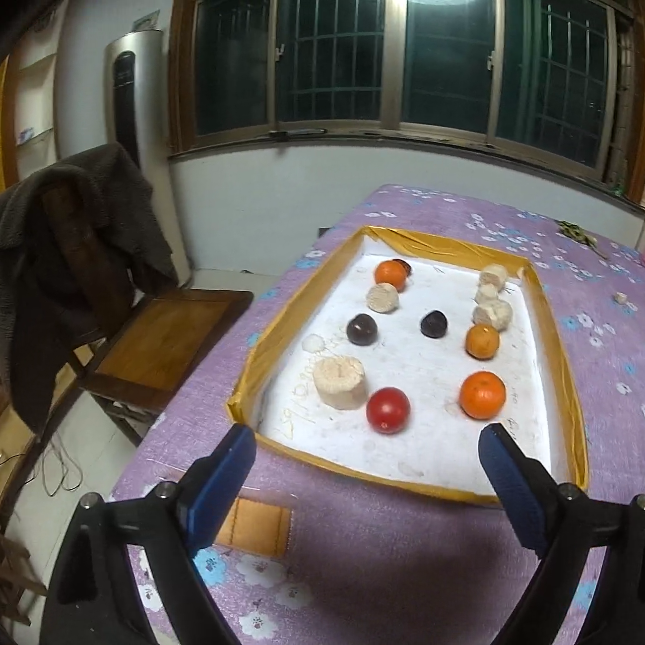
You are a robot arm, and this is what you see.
To tow the dark fruit near (360, 330) farther from the orange near (482, 395), which way should the robot drag it, left or right?
Left.
If the dark fruit near (360, 330) were packed so it is in the same image column as the orange near (482, 395), would that mean pushing it left?
No.
